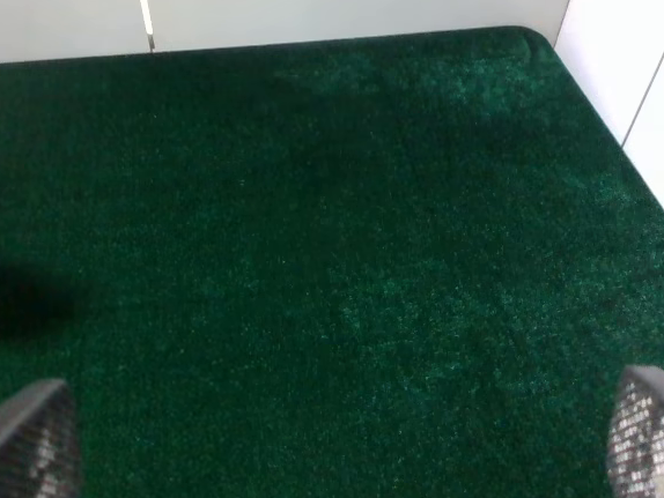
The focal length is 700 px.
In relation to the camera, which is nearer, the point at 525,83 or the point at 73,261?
the point at 73,261

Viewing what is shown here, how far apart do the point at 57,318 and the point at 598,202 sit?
39.3 cm

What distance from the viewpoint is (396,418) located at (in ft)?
1.352

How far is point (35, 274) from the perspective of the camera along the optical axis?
47.2 centimetres

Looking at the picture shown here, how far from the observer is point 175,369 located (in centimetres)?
42.9

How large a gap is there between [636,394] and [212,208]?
0.437 metres

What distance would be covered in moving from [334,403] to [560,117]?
33.6 cm

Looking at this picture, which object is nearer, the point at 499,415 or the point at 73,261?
the point at 499,415

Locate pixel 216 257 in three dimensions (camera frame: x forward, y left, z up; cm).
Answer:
(48.8, 8.0, -0.6)

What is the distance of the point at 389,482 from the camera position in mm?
387

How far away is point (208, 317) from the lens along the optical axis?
454mm

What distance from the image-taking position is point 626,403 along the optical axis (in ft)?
0.359

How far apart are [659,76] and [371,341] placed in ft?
1.037

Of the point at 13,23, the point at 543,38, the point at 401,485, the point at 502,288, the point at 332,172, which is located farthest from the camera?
the point at 543,38

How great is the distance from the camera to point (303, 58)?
0.647 metres

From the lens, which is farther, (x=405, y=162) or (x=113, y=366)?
(x=405, y=162)

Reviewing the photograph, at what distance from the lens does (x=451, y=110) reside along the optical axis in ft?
1.982

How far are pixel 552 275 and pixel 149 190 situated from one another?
298mm

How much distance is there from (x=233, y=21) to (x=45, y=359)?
1.207 feet

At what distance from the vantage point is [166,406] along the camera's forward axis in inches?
16.23

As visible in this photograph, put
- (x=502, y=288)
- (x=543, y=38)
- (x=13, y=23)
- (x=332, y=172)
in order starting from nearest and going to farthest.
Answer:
(x=502, y=288), (x=332, y=172), (x=13, y=23), (x=543, y=38)

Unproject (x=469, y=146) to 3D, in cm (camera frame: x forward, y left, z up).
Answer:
(57.4, -11.1, 8.4)

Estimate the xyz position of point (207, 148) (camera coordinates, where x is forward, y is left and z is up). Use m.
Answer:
(0.562, 0.099, 0.081)
